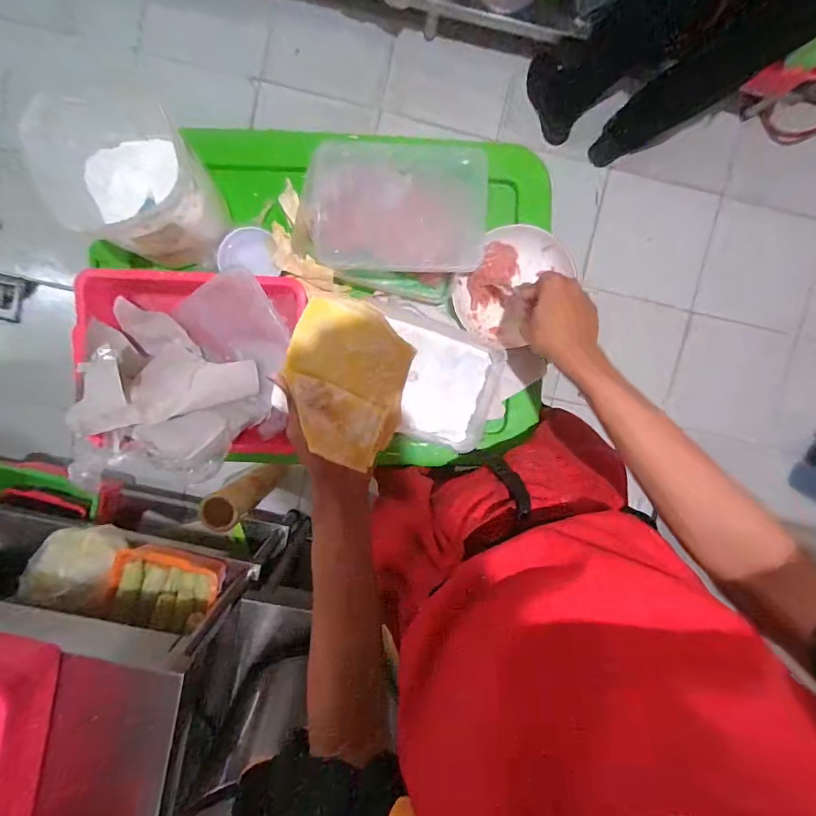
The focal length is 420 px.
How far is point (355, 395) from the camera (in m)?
0.382
